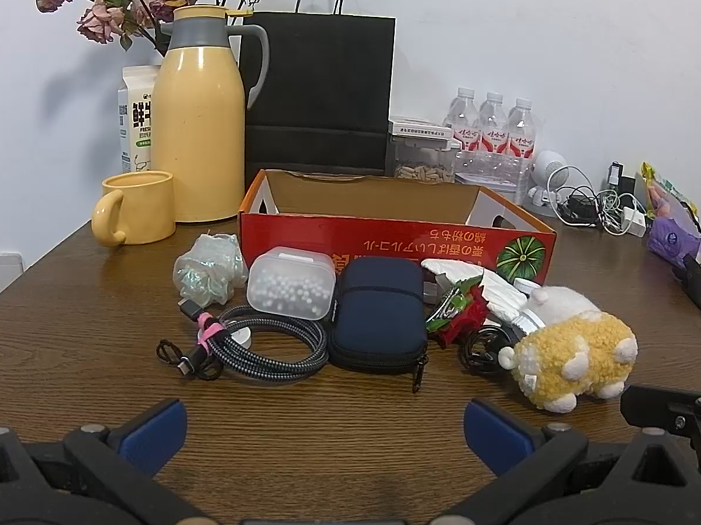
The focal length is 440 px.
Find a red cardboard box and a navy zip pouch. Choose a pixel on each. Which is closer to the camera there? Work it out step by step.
Red cardboard box: pixel (346, 219), depth: about 39.8 cm
Navy zip pouch: pixel (379, 322), depth: about 31.3 cm
Comparison: 31.3 < 39.8
Closer to the camera: navy zip pouch
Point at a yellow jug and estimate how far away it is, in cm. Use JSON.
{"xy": [197, 100], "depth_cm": 51.8}
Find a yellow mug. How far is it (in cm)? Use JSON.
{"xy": [132, 211], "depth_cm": 48.7}
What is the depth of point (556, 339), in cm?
25.9
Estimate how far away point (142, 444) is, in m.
0.105
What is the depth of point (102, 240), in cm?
45.5
